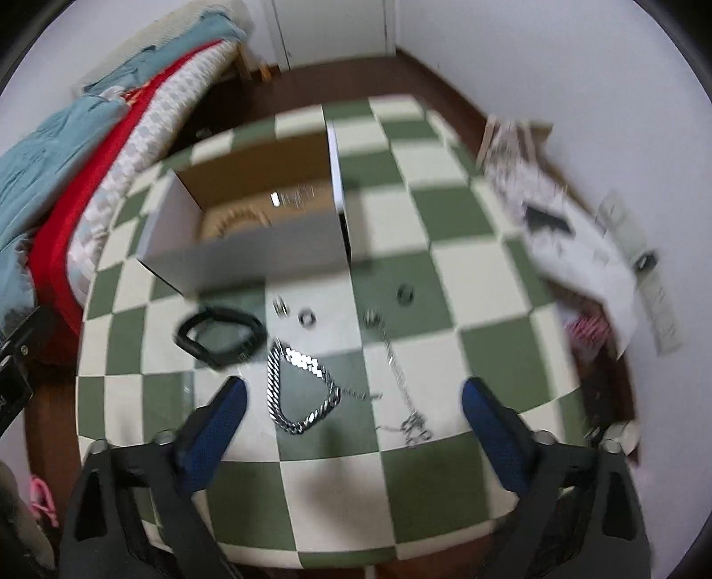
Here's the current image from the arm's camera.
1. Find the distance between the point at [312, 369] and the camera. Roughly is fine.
Approx. 206 mm.
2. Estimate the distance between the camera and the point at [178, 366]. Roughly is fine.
Approx. 214 mm.
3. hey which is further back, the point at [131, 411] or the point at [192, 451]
The point at [131, 411].
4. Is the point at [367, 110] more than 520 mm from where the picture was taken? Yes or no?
No.
